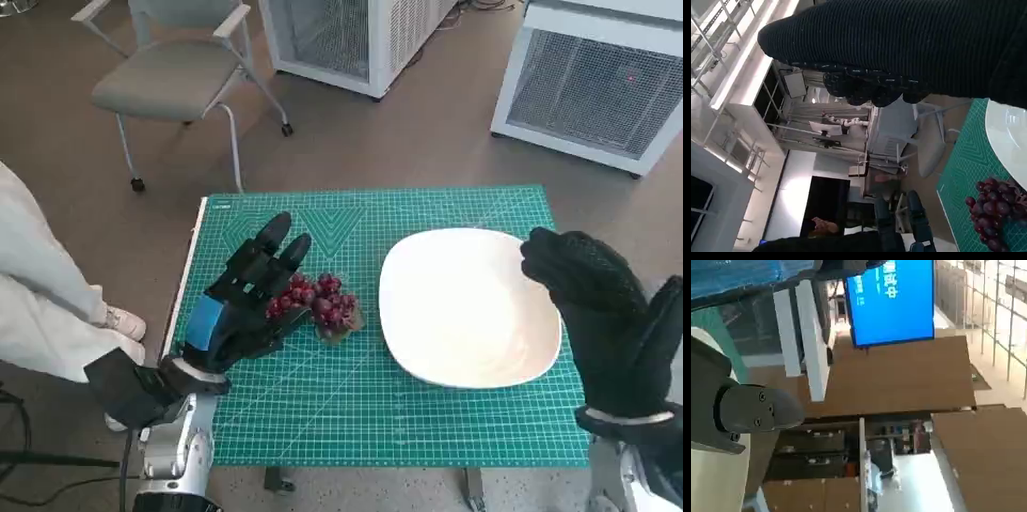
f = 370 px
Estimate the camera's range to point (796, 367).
approx. 1.48 m
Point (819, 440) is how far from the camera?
approx. 3.07 m
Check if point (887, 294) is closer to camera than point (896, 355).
yes
